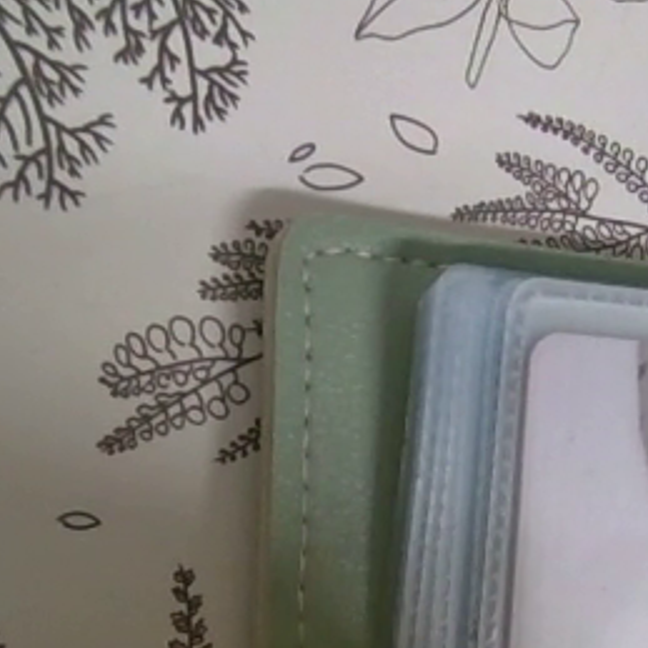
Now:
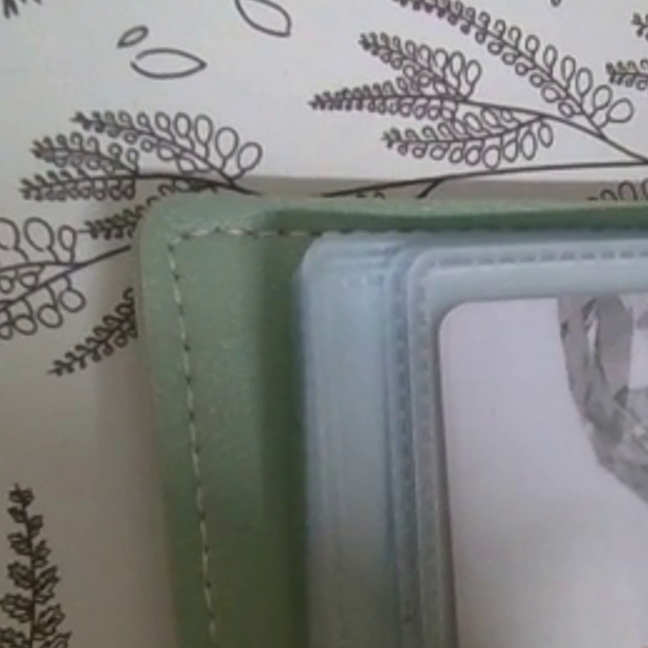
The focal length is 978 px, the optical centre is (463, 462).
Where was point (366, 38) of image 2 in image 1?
[501, 157]
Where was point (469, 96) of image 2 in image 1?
[587, 210]
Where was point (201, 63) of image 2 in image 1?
[359, 177]
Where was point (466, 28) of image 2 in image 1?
[586, 149]
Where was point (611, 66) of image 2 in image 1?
out of view
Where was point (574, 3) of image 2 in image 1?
out of view
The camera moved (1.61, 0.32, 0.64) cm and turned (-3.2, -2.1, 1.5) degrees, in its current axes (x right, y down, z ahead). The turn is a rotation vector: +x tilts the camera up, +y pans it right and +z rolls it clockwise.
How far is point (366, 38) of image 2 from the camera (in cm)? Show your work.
In image 1: (501, 157)
Lens distortion: small
With the camera's turn undone = (501, 157) rotated by (3.2, 2.1, -1.5) degrees = (529, 94)
Disparity in x = 529 − 366 = 163 px
Pixels from centre = 529 − 463 = 66 px
Depth = (focal length × move right − pixels from centre × move ahead) ÷ disparity = (978 × 1.61 − 66 × 0.64) ÷ 163 = (1574.58 − 42.24) ÷ 163 = 1532.34 ÷ 163 = 9.4 cm
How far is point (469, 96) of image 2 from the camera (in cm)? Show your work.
In image 1: (587, 210)
Lens distortion: small
With the camera's turn undone = (587, 210) rotated by (3.2, 2.1, -1.5) degrees = (618, 146)
Disparity in x = 618 − 469 = 149 px
Pixels from centre = 618 − 463 = 155 px
Depth = (focal length × move right − pixels from centre × move ahead) ÷ disparity = (978 × 1.61 − 155 × 0.64) ÷ 149 = (1574.58 − 99.2) ÷ 149 = 1475.38 ÷ 149 = 9.9 cm
